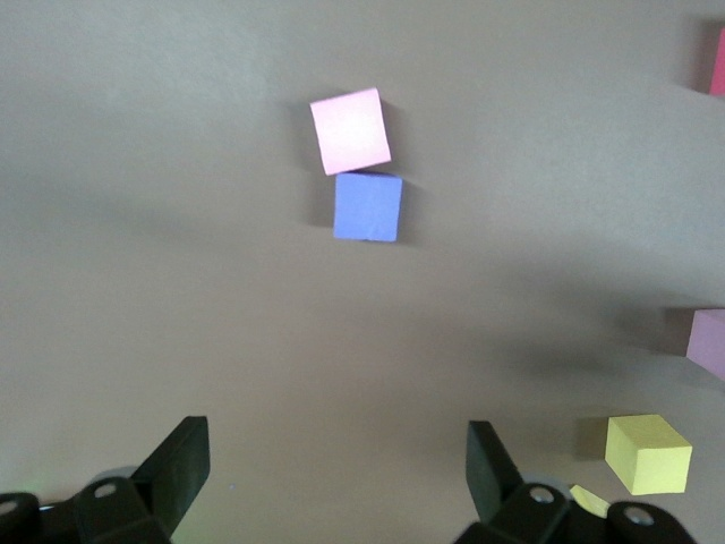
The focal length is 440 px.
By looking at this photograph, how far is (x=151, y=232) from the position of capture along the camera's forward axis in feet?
1.540

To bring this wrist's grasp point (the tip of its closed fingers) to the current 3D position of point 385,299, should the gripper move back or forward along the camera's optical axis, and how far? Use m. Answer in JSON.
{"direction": "forward", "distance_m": 0.328}

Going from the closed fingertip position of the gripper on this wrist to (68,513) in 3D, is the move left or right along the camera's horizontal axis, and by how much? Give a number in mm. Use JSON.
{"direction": "left", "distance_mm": 61}

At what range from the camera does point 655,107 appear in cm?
43.5

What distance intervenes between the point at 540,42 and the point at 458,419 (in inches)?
16.58

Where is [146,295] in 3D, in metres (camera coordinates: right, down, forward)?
(-0.245, 0.020, 0.489)

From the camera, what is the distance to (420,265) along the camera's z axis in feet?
1.578

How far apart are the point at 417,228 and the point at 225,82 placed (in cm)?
24.1

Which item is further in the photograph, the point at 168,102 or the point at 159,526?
the point at 168,102

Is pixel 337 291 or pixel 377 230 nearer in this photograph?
pixel 377 230

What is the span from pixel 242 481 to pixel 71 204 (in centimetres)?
38.5

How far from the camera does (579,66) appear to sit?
1.393ft

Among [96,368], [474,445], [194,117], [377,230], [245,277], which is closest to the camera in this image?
[474,445]

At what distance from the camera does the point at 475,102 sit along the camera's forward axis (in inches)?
17.08

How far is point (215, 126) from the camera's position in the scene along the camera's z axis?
17.29 inches

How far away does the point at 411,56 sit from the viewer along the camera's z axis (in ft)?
1.383

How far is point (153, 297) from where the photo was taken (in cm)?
49.0

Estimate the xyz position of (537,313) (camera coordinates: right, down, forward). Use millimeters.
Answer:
(195, 41, 498)

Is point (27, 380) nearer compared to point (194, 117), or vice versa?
point (194, 117)

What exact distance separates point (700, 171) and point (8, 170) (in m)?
0.719

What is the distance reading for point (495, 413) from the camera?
534mm

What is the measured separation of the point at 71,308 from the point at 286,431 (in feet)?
0.934

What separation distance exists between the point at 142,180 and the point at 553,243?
1.447 feet

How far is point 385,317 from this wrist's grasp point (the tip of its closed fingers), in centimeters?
33.6

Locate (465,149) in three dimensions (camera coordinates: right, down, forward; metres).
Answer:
(0.101, -0.130, 0.446)

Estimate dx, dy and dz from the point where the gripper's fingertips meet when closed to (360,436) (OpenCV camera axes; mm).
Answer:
(4, 136, 379)

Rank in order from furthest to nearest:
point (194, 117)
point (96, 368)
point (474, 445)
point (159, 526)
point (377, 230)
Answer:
point (96, 368) → point (194, 117) → point (377, 230) → point (474, 445) → point (159, 526)
